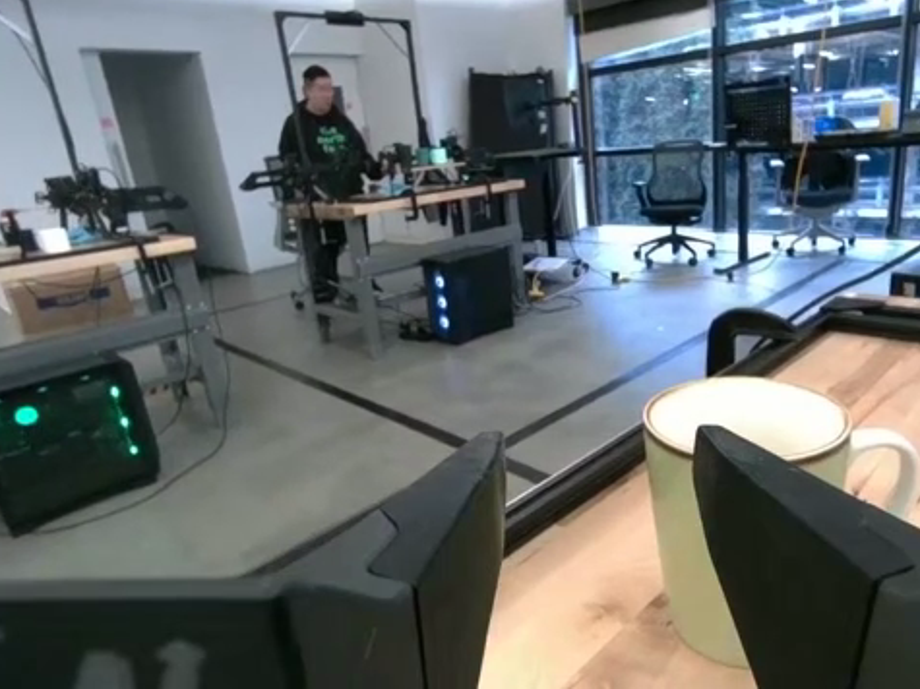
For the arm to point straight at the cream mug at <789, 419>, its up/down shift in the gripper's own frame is 7.4 cm down.
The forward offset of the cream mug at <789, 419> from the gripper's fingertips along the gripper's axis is 16.2 cm.
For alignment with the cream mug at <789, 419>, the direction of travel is right.
